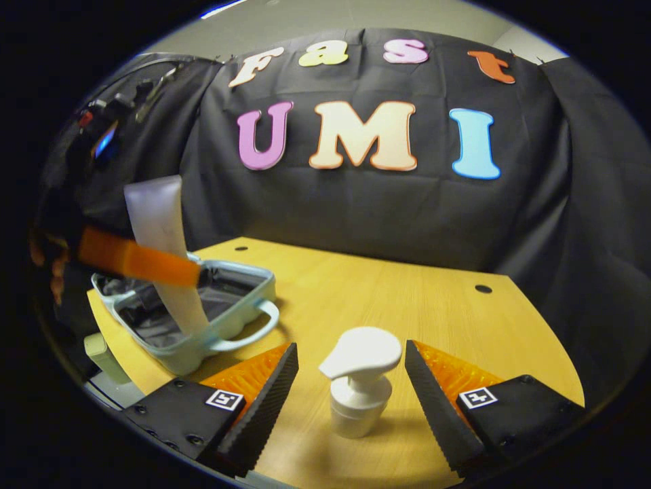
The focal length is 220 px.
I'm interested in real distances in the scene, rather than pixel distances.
dist point column 398, row 333 to point column 209, row 350 - 34.2 cm
camera distance difference point column 398, row 333 vs point column 421, row 348 - 24.3 cm
point column 270, row 220 distance from point column 309, row 259 - 27.6 cm
estimated depth of point column 386, row 242 - 75.2 cm
point column 309, row 259 distance from viewpoint - 75.3 cm
depth reading for point column 517, row 346 - 25.1 cm
estimated depth of point column 209, row 350 - 26.9 cm
